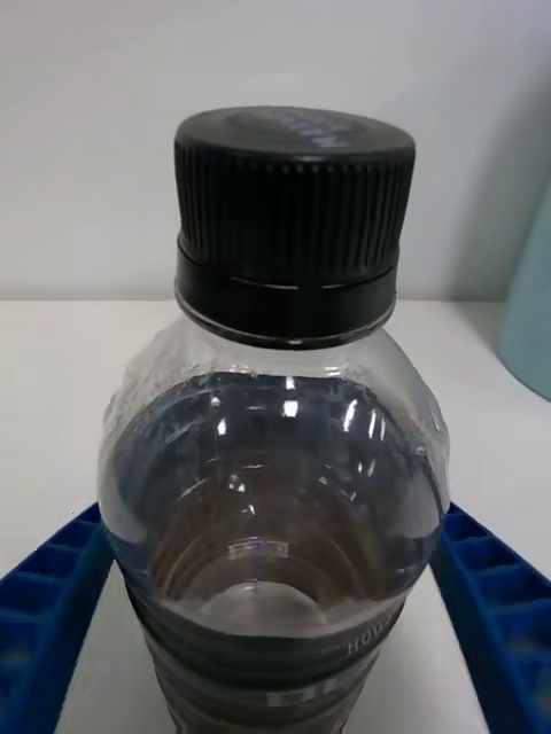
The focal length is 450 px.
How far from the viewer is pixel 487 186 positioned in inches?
13.51

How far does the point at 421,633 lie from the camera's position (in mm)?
179

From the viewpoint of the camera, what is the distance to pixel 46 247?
0.360 m

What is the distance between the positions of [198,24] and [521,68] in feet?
0.695

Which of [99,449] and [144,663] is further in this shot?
[99,449]

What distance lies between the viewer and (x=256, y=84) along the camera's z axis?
0.295 m

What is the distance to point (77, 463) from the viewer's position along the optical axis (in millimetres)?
245

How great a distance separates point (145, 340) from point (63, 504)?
14.7cm

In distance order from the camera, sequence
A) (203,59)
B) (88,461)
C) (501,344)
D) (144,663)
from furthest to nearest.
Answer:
(501,344) → (203,59) → (88,461) → (144,663)

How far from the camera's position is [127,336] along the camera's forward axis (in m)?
0.345

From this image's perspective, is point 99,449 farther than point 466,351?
No

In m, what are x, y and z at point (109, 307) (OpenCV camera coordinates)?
(-0.138, -0.052, 0.379)

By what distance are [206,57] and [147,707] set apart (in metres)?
0.343

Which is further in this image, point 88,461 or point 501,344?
point 501,344

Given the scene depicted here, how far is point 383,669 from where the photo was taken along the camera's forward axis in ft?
0.550

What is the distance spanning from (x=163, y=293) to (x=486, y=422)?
0.886 ft

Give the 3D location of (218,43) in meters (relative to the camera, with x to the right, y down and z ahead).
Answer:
(-0.035, -0.206, 0.281)

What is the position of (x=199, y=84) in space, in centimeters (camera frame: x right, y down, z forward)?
(-4.9, -18.8, 29.4)

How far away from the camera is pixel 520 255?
381 millimetres

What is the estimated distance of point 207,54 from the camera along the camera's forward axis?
285 mm

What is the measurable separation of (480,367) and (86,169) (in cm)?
32.1

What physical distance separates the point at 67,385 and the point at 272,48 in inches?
10.02

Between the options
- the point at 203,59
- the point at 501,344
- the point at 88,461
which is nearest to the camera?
the point at 88,461
